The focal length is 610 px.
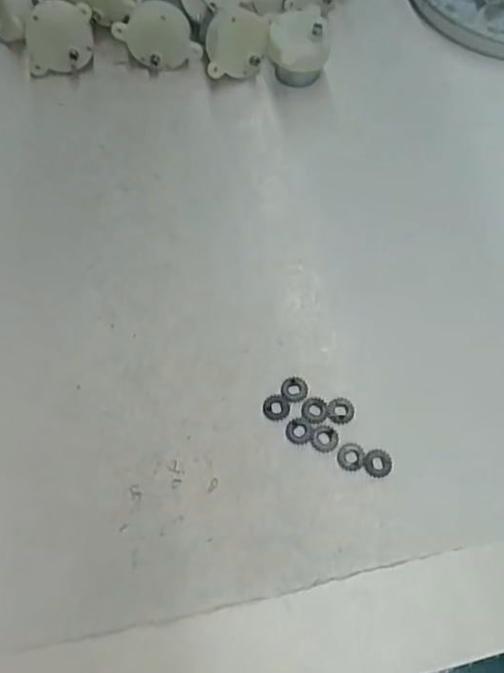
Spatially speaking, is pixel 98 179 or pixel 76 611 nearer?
pixel 76 611

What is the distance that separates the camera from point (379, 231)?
291 millimetres

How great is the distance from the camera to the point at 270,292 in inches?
10.63

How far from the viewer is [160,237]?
0.929ft

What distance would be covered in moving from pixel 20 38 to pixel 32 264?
136 mm

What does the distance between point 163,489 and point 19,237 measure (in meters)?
0.133

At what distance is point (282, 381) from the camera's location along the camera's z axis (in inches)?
9.78

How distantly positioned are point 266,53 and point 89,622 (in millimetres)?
265

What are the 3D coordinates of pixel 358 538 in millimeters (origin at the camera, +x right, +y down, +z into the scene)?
(39, 73, 222)

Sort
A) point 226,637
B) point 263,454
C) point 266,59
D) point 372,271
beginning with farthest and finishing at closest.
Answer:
1. point 266,59
2. point 372,271
3. point 263,454
4. point 226,637

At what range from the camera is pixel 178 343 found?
259 millimetres

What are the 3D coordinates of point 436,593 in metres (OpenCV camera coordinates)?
(0.065, 0.091, 0.214)

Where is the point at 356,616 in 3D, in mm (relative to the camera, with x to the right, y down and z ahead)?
(37, 97, 212)

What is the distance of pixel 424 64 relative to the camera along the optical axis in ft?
1.053

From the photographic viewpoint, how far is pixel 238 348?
258mm

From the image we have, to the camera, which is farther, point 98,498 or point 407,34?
point 407,34

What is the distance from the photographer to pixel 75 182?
0.960 ft

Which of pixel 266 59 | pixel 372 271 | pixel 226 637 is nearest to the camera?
pixel 226 637

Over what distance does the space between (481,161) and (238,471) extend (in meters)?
0.197

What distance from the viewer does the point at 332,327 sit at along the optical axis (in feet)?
0.854

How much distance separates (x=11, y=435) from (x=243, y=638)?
116mm

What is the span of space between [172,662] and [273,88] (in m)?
0.265
